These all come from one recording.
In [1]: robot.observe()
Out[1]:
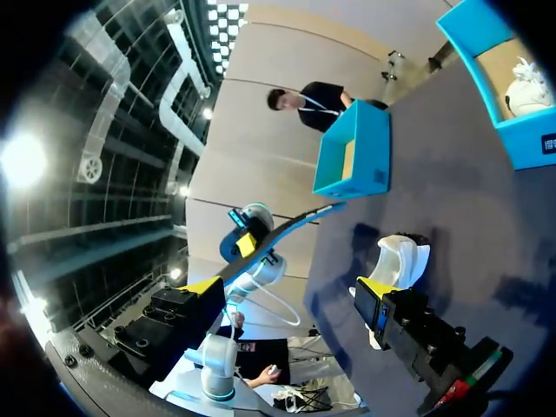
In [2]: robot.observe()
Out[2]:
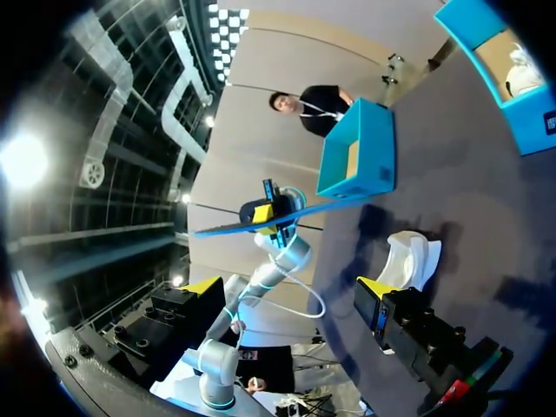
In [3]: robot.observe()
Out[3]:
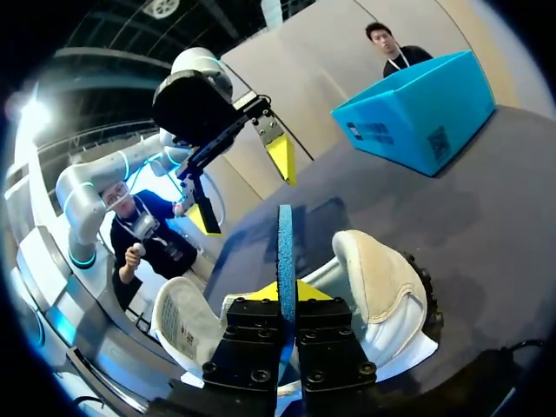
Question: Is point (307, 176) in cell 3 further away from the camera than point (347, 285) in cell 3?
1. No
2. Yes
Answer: 2. Yes

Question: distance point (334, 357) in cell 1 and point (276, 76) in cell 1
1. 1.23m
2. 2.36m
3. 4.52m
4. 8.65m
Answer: 2. 2.36m

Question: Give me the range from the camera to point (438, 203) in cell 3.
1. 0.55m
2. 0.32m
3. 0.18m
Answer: 3. 0.18m

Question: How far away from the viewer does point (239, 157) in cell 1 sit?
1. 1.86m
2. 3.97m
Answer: 1. 1.86m

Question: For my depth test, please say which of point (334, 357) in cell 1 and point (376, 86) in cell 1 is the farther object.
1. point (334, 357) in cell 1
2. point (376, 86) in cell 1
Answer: 2. point (376, 86) in cell 1

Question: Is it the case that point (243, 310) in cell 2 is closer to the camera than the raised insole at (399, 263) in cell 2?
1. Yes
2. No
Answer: 2. No

